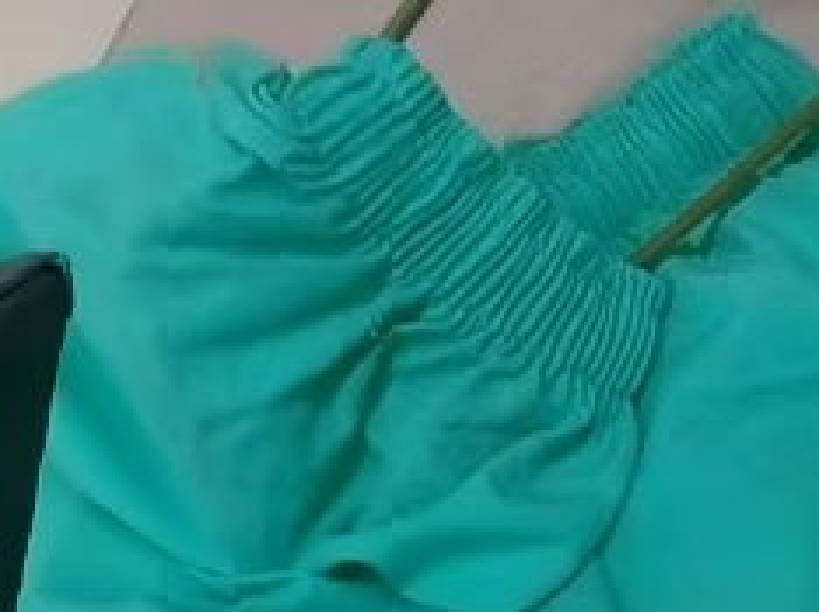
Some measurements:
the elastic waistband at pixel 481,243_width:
31 millimeters.
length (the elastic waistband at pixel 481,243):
88 millimeters.
